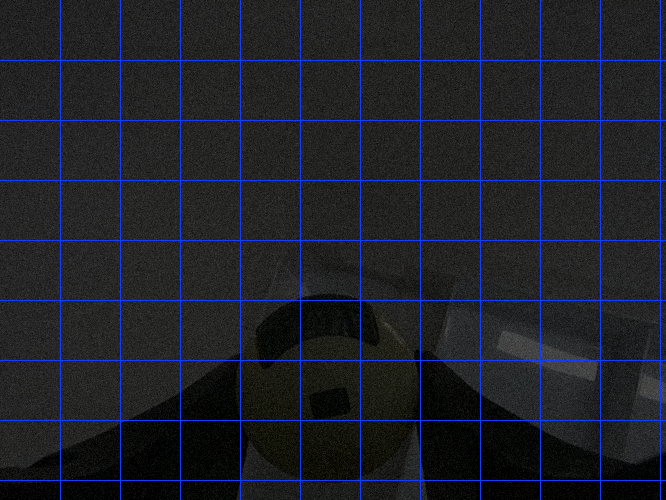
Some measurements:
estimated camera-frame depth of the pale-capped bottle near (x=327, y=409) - 12.2 centimeters
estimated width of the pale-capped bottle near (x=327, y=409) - 4.6 centimeters
